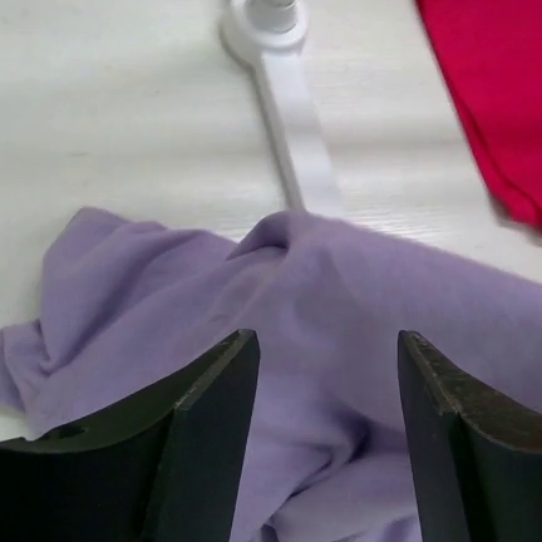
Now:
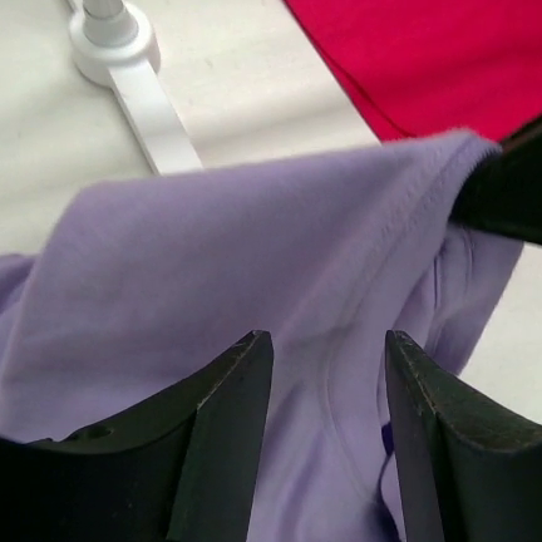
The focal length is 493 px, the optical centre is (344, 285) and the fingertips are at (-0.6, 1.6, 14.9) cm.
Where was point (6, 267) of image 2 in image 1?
[154, 238]
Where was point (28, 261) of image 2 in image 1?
[173, 236]
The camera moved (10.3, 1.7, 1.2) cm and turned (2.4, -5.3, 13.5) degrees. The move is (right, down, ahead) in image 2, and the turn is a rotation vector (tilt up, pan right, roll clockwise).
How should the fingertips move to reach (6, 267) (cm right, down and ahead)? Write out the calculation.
Match in image 1: (154, 238)
Lens distortion: small
Without the rotation = (154, 238) rotated by (-2.4, 5.3, -13.5) degrees = (201, 299)
Shift in x = 201 − 6 = 195 px
Pixels from centre = 201 − 344 = -143 px
Depth = (focal length × move right − pixels from centre × move ahead) ÷ shift = (493 × 10.3 − (-143) × 1.2) ÷ 195 = (5077.9 − (-171.6)) ÷ 195 = 5249.5 ÷ 195 = 26.9 cm
Right of the camera ≈ -18.7 cm
Down from the camera ≈ -1.0 cm
From the fingertips = (right, down, depth) − fingertips = (-18.7, -1.0, 26.9) − (-0.6, 1.6, 14.9) = (-18.1, -2.6, 12.0) cm
Would closing now pinch that exact spot? no
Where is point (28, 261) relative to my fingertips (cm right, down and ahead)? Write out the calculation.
Match in image 1: (173, 236)
Lens distortion: small
Without the rotation = (173, 236) rotated by (-2.4, 5.3, -13.5) degrees = (218, 292)
Shift in x = 218 − 28 = 190 px
Pixels from centre = 218 − 344 = -126 px
Depth = (focal length × move right − pixels from centre × move ahead) ÷ shift = (493 × 10.3 − (-126) × 1.2) ÷ 190 = (5077.9 − (-151.2)) ÷ 190 = 5229.1 ÷ 190 = 27.5 cm
Right of the camera ≈ -17.9 cm
Down from the camera ≈ -1.4 cm
From the fingertips = (right, down, depth) − fingertips = (-17.9, -1.4, 27.5) − (-0.6, 1.6, 14.9) = (-17.3, -3.0, 12.6) cm
Would closing now pinch that exact spot? no
